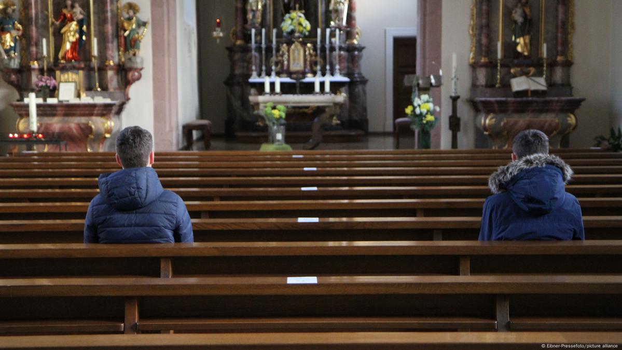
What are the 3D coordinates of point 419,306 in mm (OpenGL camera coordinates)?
(310, -373, -2125)

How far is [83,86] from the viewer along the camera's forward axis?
415 inches

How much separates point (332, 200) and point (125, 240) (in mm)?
1542

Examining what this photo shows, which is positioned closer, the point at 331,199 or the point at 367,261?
the point at 367,261

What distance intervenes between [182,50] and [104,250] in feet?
34.5

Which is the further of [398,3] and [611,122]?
[398,3]

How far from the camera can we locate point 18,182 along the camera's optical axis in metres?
5.14

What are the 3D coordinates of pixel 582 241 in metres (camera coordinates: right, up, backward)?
(0.93, -0.23, -2.56)

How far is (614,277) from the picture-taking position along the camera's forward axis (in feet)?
6.65

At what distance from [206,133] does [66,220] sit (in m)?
8.58

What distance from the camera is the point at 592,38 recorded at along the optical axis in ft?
34.2

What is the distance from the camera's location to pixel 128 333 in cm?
207

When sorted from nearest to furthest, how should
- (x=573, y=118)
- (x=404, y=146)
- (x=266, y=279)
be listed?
(x=266, y=279) → (x=573, y=118) → (x=404, y=146)

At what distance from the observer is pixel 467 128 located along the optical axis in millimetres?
10617

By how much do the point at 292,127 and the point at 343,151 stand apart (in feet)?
21.5

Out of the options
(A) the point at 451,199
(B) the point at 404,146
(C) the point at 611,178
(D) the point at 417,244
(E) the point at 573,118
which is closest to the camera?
(D) the point at 417,244

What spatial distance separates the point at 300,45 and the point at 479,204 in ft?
35.3

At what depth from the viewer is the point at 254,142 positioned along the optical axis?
13492 mm

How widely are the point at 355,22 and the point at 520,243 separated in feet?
41.1

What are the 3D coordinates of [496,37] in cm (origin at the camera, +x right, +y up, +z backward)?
(261, 193, -1052)

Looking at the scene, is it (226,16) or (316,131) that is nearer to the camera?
(316,131)

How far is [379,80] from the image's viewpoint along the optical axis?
616 inches

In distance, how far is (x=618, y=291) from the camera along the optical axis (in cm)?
195
